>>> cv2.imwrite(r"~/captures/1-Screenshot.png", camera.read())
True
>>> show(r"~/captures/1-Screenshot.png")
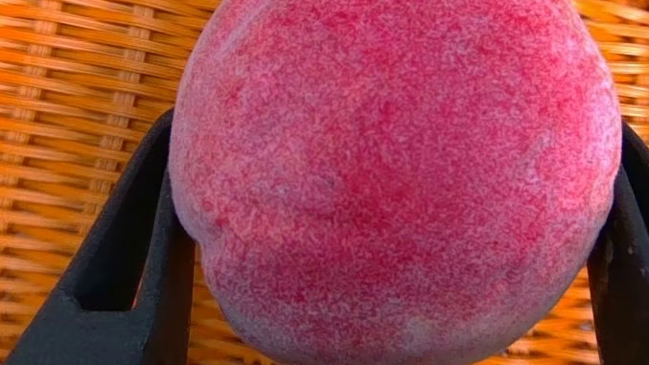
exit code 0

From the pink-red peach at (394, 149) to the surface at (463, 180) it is 0.01 metres.
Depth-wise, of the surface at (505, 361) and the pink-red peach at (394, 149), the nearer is the pink-red peach at (394, 149).
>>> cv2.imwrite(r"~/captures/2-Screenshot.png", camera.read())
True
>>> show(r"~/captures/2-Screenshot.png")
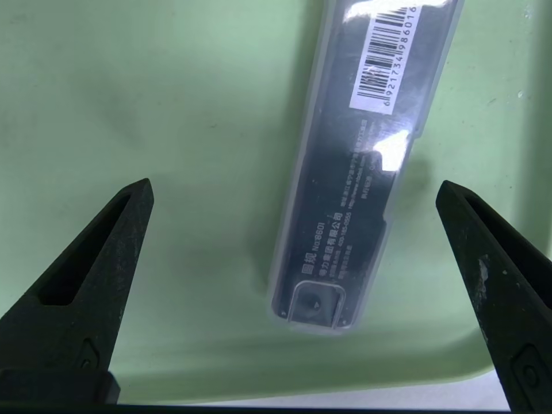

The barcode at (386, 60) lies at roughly 0.11 metres from the camera.
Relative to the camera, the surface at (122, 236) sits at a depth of 0.09 metres.
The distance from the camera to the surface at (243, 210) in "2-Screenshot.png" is 0.14 metres.
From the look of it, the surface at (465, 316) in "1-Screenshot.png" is 0.08 metres from the camera.
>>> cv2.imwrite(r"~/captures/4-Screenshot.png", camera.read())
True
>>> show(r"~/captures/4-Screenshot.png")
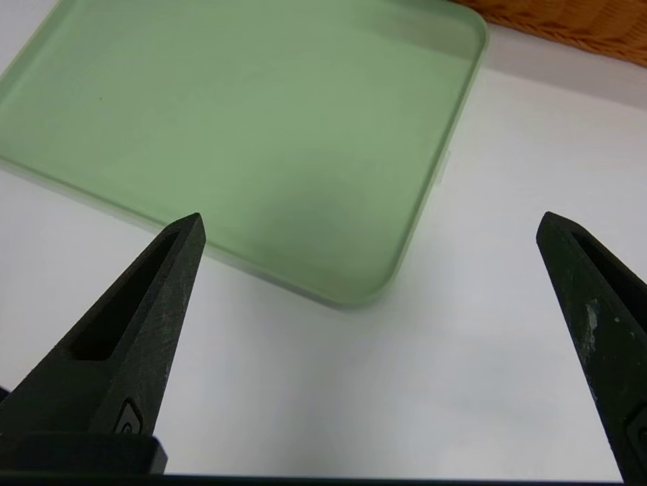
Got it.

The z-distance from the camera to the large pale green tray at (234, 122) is 0.36 metres.
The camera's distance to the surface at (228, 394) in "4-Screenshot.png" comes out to 0.29 metres.
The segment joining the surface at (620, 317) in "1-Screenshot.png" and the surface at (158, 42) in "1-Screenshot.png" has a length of 0.13 metres.
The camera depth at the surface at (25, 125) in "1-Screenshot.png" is 0.17 metres.
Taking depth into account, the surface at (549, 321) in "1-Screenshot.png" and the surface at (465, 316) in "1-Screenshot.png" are 0.11 metres apart.
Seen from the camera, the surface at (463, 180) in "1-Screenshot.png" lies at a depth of 0.08 metres.
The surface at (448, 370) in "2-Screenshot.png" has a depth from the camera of 0.16 metres.
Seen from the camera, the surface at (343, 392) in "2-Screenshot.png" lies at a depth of 0.16 metres.
